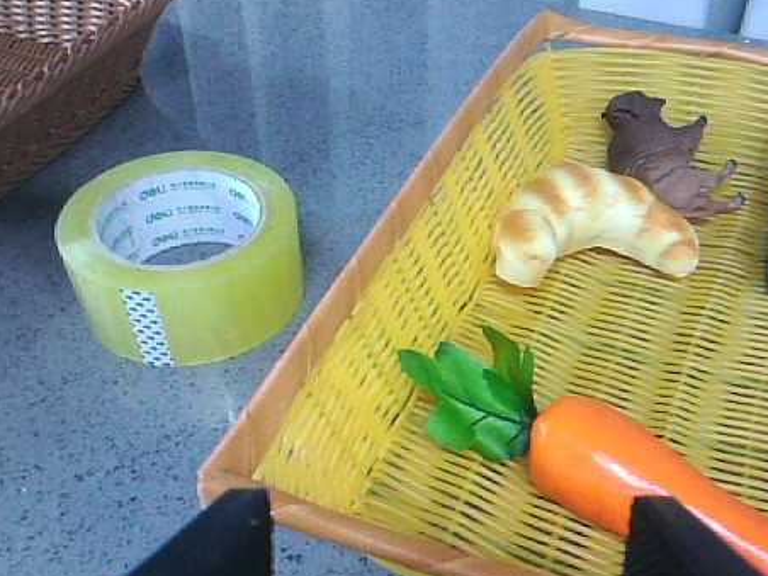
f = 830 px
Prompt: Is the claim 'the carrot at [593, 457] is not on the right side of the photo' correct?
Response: no

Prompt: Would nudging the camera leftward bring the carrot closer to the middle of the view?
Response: no

